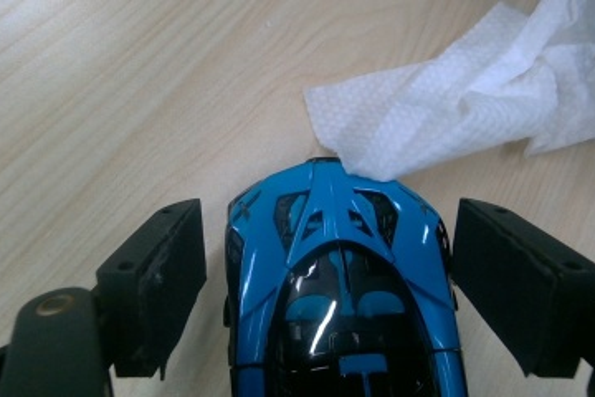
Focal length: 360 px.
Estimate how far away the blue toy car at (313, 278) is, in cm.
9.0
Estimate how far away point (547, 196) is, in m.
0.141
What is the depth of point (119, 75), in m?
0.140
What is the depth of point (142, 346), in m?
0.066
